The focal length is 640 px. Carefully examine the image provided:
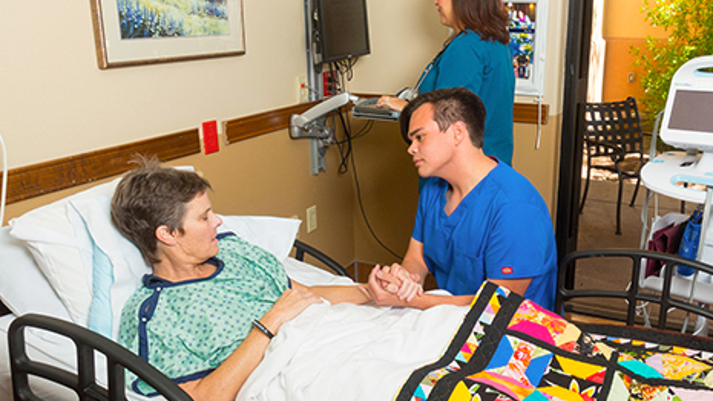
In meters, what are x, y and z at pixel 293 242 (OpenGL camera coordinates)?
(-0.20, -0.13, -1.99)

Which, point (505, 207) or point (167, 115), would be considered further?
point (167, 115)

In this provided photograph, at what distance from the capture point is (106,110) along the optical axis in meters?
1.91

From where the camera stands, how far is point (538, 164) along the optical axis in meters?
2.80

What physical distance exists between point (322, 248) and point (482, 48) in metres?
1.25

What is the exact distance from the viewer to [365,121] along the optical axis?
10.3 ft

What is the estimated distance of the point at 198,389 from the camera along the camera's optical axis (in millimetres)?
1380

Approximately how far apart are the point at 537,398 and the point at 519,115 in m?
1.79

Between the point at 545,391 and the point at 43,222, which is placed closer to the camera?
the point at 545,391

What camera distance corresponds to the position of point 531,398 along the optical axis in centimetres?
119

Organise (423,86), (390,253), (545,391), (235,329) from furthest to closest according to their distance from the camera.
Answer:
1. (390,253)
2. (423,86)
3. (235,329)
4. (545,391)

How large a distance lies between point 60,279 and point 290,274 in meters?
0.66

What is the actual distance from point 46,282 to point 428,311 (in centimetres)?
94

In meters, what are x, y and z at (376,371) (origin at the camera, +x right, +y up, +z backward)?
(0.04, -0.33, -1.24)

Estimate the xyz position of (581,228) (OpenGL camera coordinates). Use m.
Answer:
(1.26, -0.16, -3.67)

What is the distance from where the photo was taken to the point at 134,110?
200cm

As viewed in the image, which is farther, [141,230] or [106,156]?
[106,156]

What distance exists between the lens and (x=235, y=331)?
59.2 inches

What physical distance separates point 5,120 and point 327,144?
5.08 feet

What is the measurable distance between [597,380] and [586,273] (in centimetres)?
216

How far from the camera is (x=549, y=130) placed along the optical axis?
2.75 m

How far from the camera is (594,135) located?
348 centimetres

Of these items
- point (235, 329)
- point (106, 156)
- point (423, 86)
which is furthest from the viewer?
point (423, 86)
